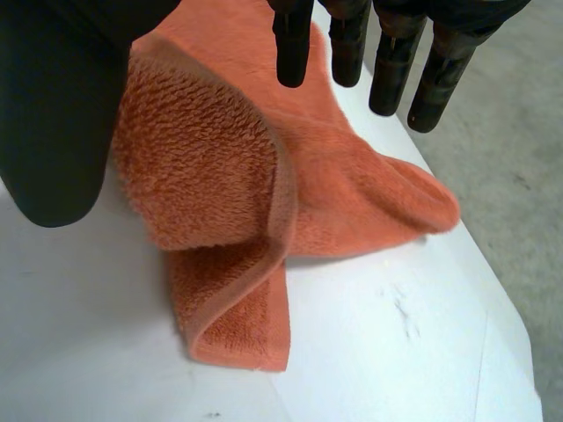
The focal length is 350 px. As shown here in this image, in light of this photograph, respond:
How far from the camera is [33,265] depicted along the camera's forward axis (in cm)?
12.4

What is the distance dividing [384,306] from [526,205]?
42.5cm

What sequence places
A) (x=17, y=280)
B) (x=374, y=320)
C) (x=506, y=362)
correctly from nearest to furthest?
(x=17, y=280), (x=374, y=320), (x=506, y=362)

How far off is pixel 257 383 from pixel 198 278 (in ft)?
0.190

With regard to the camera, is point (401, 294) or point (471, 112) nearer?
point (401, 294)

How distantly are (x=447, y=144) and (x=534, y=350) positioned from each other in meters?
0.385

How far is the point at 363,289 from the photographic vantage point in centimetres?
26.4

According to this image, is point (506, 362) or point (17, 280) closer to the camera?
point (17, 280)

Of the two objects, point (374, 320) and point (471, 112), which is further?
point (471, 112)

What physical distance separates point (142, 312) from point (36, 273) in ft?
0.133

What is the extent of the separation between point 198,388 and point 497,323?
1.533 ft

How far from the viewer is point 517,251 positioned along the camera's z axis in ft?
1.875

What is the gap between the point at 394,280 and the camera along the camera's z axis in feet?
0.999

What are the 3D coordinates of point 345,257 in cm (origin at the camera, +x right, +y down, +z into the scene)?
(5.1, 3.8, 26.7)

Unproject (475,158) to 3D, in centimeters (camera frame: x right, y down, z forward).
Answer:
(32.8, -8.3, 57.3)

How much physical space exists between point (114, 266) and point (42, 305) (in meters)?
0.029

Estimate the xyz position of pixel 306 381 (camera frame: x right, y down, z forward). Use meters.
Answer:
(0.015, 0.092, 0.183)

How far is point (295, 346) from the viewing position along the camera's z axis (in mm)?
189

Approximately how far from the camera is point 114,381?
0.123m

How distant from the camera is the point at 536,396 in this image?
17.29 inches

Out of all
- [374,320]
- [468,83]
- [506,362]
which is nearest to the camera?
[374,320]

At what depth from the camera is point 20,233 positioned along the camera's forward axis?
0.125 meters

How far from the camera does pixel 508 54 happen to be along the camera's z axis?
517 millimetres
